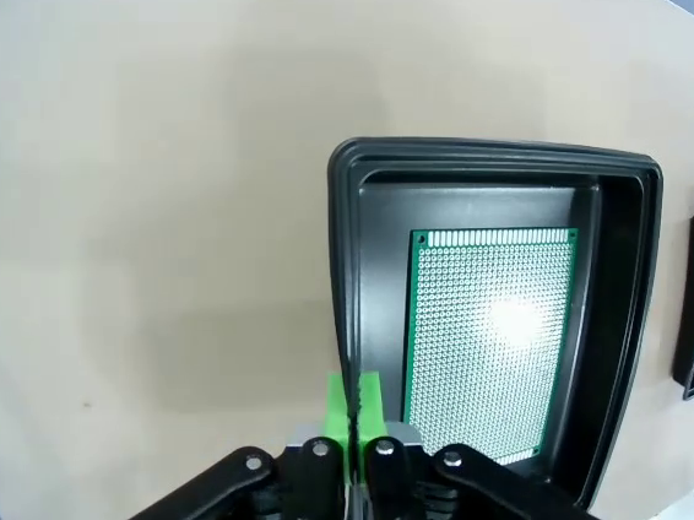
quick check: the perforated green BCB near [489, 332] or point [515, 61] closer to cam?
Options: point [515, 61] | the perforated green BCB near [489, 332]
the perforated green BCB near [489, 332]

So how far is point [124, 460] from the perforated green BCB near [489, 332]?
Options: 0.343 m | 0.230 m | 0.511 m
0.230 m

what is distance between point [218, 84] and point [526, 427]
Options: 0.229 m | 0.499 m
0.229 m

Compute the norm of the vector from point [180, 482] to point [515, 61].
Options: 0.714 m | 0.349 m | 1.022 m | 0.499 m
0.349 m

